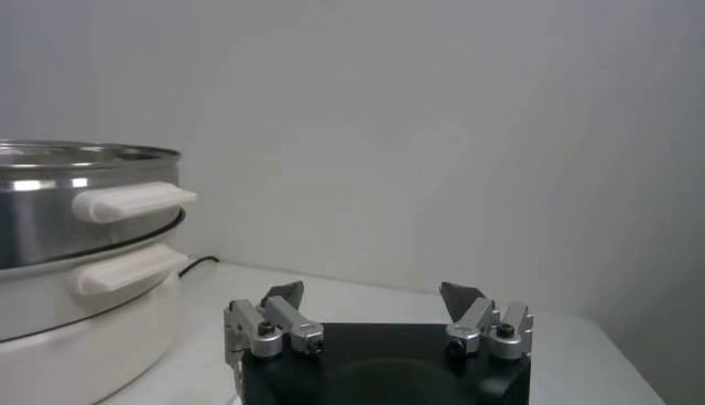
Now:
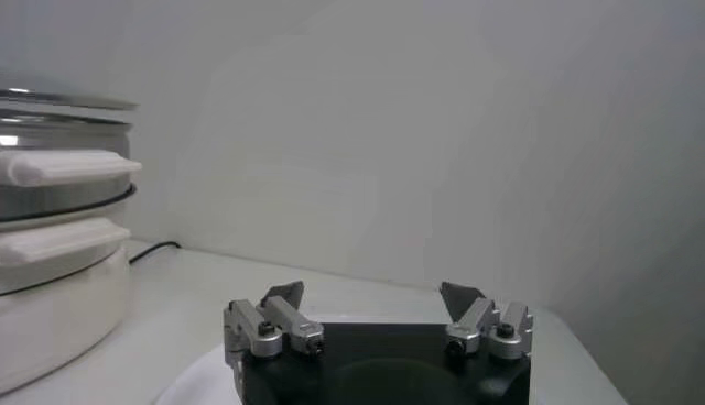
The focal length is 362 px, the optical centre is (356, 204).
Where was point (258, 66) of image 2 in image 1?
[288, 86]
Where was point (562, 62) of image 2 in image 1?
[590, 71]
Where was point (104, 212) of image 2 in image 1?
[160, 239]
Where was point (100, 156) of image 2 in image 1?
[161, 189]
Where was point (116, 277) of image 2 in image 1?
[171, 297]
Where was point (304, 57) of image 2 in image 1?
[333, 77]
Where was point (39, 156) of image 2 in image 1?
[112, 196]
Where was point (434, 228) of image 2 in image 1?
[465, 238]
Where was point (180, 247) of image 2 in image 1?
[218, 261]
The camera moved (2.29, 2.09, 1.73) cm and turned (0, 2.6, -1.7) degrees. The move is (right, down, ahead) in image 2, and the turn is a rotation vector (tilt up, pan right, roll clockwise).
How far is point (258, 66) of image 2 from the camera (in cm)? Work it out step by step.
In image 1: (288, 86)
Lens distortion: small
Without the rotation = (288, 86) rotated by (0, -2.6, 1.7) degrees = (274, 83)
Parallax in y = 83 - 66 = 17 px
Pixels from centre = 83 - 204 = -121 px
Depth = (focal length * move down - pixels from centre * move ahead) / parallax = (362 * 2.09 - (-121) * 1.73) / 17 = (756.58 - (-209.33)) / 17 = 965.91 / 17 = 56.8 cm
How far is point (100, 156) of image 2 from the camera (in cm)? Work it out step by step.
In image 1: (161, 189)
Lens distortion: small
Without the rotation = (161, 189) rotated by (0, -2.6, 1.7) degrees = (140, 182)
Parallax in x = 140 - 100 = 40 px
Pixels from centre = 140 - 356 = -216 px
Depth = (focal length * move right - pixels from centre * move ahead) / parallax = (362 * 2.29 - (-216) * 1.73) / 40 = (828.98 - (-373.68)) / 40 = 1202.66 / 40 = 30.1 cm
